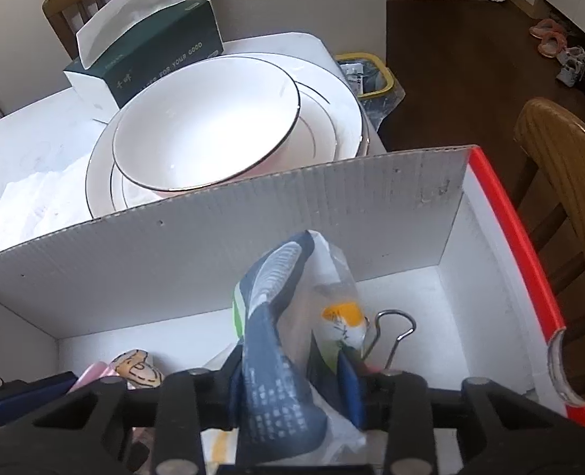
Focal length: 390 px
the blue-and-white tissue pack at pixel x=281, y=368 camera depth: 0.099 meters.
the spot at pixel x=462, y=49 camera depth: 1.606 meters.
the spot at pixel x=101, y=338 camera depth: 0.248 meters.
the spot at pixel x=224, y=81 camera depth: 0.248 meters.
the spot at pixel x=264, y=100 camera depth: 0.238 meters.
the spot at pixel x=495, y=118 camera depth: 1.335 meters.
